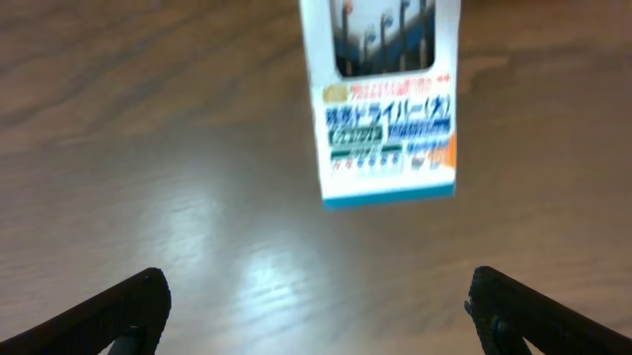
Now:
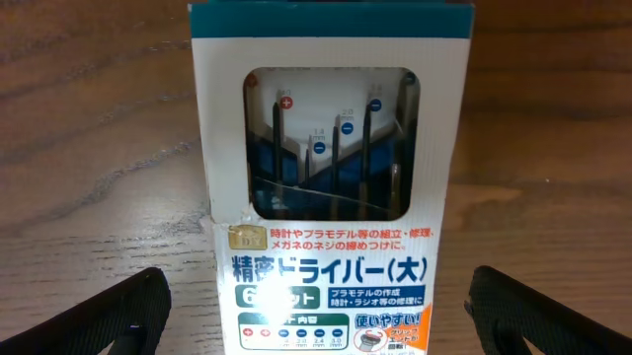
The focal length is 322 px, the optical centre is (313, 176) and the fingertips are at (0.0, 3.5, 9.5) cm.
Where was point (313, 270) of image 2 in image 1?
[377, 113]
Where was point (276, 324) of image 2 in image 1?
[355, 158]
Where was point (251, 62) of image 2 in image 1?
out of view
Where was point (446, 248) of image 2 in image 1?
[461, 104]
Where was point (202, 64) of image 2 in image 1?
out of view
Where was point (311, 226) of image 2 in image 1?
[374, 81]
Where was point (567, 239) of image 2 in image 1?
[545, 90]
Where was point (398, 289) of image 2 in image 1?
[432, 121]
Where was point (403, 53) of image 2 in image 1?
out of view
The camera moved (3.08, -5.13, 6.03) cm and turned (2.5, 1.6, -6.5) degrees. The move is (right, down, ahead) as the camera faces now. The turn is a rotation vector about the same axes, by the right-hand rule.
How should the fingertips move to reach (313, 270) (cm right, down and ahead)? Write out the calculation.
Same point in image 1: (377, 113)
Lens distortion: small
Without the rotation = (377, 113) rotated by (-2.5, -1.6, 6.5) degrees = (373, 135)
Shift in y = 135 − 270 = -135 px
Pixels from centre = 135 − 176 = -41 px
Depth = (focal length × move down − pixels from centre × move ahead) ÷ shift = (322 × (-5.13) − (-41) × 6.03) ÷ (-135) = (-1651.86 − (-247.23)) ÷ (-135) = -1404.63 ÷ (-135) = 10.4 cm
Right of the camera = (x − centre x) × depth ÷ focal length = (313 − 313) × 10.4 ÷ 322 = 0.0 cm
Down from the camera = (y − centre y) × depth ÷ focal length = (270 − 176) × 10.4 ÷ 322 = 3.0 cm
Offset = (right, down, depth) − fingertips = (0.0, 3.0, 10.4) − (0.0, 3.5, 9.5) = (0.0, -0.5, 0.9) cm
Would the fingertips close on that exact spot? maybe
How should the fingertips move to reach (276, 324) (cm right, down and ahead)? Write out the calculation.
Same point in image 1: (355, 158)
Lens distortion: small
Without the rotation = (355, 158) rotated by (-2.5, -1.6, 6.5) degrees = (347, 176)
Shift in y = 176 − 324 = -148 px
Pixels from centre = 176 − 176 = 0 px
Depth = (focal length × move down − pixels from centre × move ahead) ÷ shift = (322 × (-5.13) − 0 × 6.03) ÷ (-148) = (-1651.86 − 0) ÷ (-148) = -1651.86 ÷ (-148) = 11.2 cm
Right of the camera = (x − centre x) × depth ÷ focal length = (276 − 313) × 11.2 ÷ 322 = -1.3 cm
Down from the camera = (y − centre y) × depth ÷ focal length = (324 − 176) × 11.2 ÷ 322 = 5.1 cm
Offset = (right, down, depth) − fingertips = (-1.3, 5.1, 11.2) − (0.0, 3.5, 9.5) = (-1.3, 1.6, 1.7) cm
Would the fingertips close on that exact spot? no
